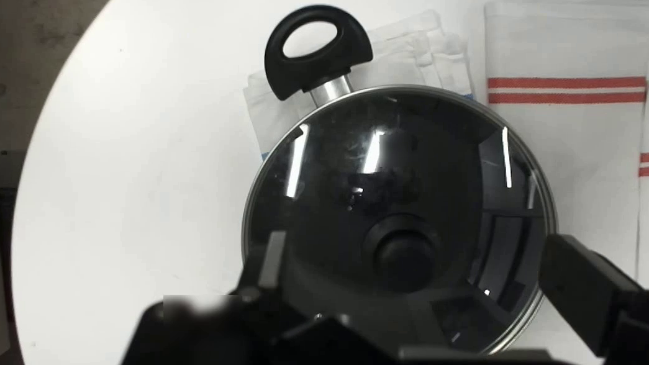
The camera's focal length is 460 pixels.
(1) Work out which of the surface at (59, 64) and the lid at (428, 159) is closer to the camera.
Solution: the lid at (428, 159)
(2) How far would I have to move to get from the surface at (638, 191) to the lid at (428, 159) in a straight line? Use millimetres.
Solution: about 263 mm
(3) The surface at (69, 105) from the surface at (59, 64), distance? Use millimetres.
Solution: about 851 mm
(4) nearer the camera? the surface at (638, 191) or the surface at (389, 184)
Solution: the surface at (389, 184)
